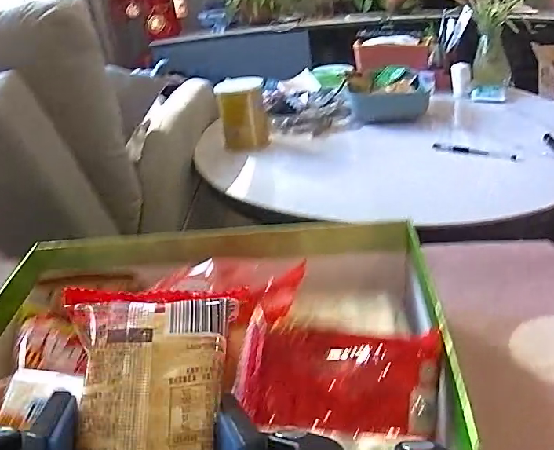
**Range to pixel <123, 17>? In m, please. No need to be exact. Digits only.**
2.3

**camera to pixel <268, 45> distance pls
In m, please. No need to be exact. Digits only.**
2.3

**Depth comparison between pixel <52, 386> and pixel <260, 153>: which is farther?**
pixel <260, 153>

**Which of these two is further from the camera: pixel <368, 342>, pixel <287, 9>?**
pixel <287, 9>

**Not the pixel distance, the real one: how far is pixel <183, 71> from pixel <52, 386>? In m, please. No need to be exact. Digits only.**
2.3

**How far apart are pixel <368, 342> and pixel <260, 153> in real space, point to point? In m, please. No need to be exact. Digits only.**
0.8

**I need the actual distance from pixel <123, 17> to pixel <268, 45>, not the on-screen one. In m, please. No need to be exact. Digits only.**
0.6

